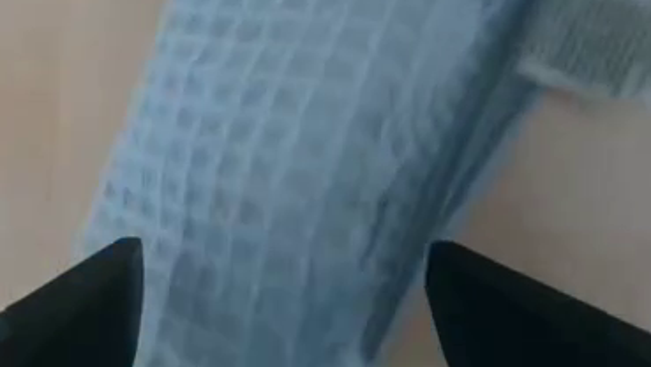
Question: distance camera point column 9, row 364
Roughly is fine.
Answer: 0.06 meters

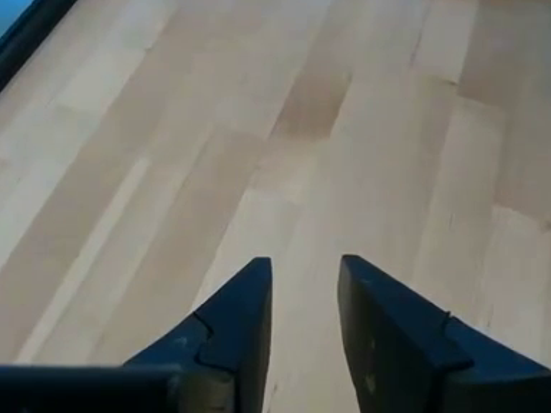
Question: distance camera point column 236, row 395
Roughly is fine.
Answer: 0.06 meters

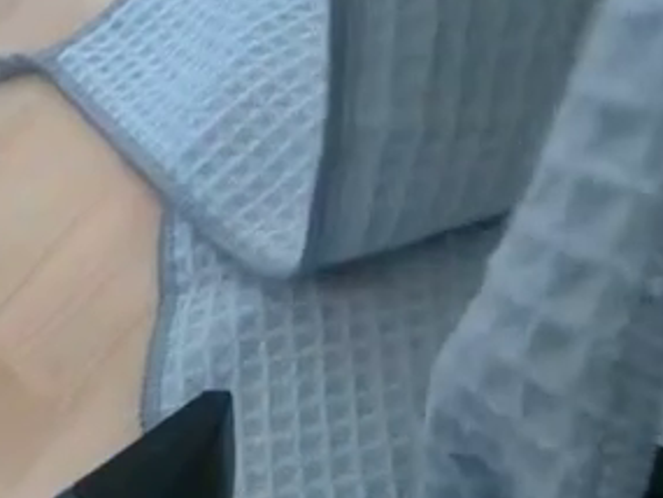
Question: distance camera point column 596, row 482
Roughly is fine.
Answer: 0.08 meters

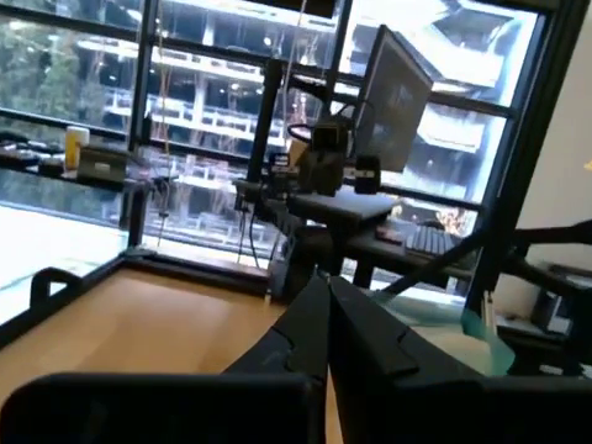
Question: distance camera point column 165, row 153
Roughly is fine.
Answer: 3.29 meters

